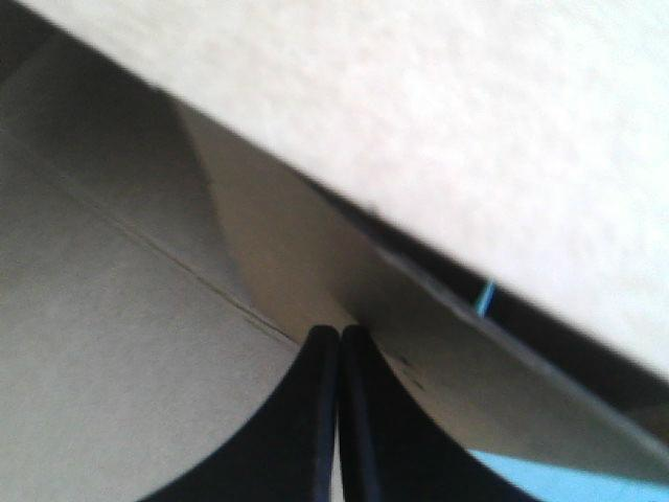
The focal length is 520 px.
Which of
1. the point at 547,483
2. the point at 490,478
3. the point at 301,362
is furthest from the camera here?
the point at 547,483

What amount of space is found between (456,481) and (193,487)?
0.103ft

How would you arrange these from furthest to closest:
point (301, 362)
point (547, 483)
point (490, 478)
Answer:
point (547, 483), point (301, 362), point (490, 478)

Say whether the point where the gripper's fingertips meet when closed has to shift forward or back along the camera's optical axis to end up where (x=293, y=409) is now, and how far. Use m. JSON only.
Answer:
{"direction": "back", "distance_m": 0.040}

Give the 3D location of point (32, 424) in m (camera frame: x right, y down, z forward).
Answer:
(-0.149, 0.098, 0.259)

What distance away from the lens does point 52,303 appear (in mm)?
277

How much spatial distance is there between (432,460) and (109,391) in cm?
23.7

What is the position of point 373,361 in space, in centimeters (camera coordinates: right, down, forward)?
(0.8, 2.6, 9.9)

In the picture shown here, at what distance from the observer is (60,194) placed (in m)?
0.296

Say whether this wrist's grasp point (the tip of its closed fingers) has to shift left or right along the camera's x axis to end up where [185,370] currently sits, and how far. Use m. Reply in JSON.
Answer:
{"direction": "left", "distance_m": 0.077}

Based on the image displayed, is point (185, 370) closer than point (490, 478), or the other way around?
point (490, 478)

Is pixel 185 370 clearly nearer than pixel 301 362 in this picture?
No

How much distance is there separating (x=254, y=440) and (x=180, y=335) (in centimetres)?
21.0

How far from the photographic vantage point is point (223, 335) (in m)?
0.270

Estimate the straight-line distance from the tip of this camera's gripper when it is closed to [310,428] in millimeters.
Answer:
45

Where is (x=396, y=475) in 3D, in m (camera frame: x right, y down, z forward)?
(0.008, 0.031, 0.065)

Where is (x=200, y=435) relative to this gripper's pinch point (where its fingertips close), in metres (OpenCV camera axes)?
(-0.067, 0.071, 0.134)

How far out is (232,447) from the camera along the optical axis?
0.235ft

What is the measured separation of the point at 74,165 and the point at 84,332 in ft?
0.317

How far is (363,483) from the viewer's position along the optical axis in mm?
63

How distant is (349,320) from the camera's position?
0.421 feet

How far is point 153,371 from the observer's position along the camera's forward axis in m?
0.266

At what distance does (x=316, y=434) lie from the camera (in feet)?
0.249

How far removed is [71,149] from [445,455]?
0.298 meters

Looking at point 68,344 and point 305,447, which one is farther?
point 68,344

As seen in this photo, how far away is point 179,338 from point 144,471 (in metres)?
0.064

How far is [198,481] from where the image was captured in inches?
2.45
